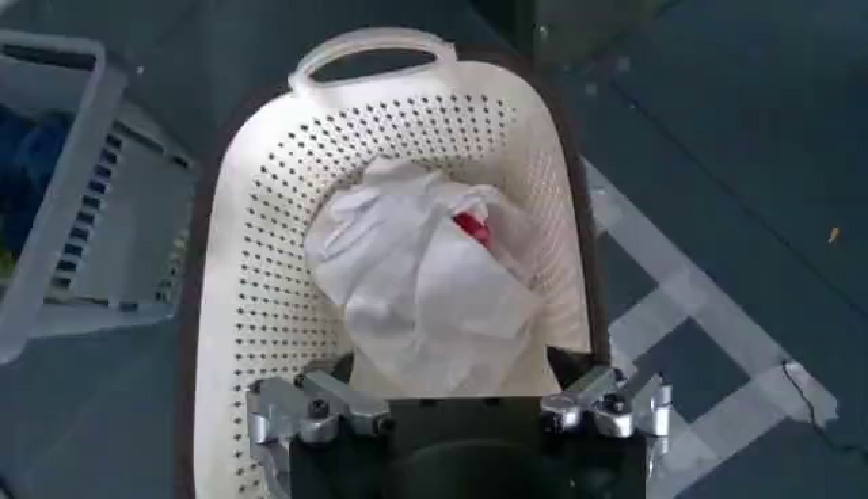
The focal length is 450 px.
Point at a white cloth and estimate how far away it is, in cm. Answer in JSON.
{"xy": [436, 300], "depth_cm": 42.4}
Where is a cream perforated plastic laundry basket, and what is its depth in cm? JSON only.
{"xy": [450, 113], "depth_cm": 39.3}
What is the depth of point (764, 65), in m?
0.495
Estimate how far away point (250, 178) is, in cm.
38.9
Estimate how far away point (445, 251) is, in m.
0.421
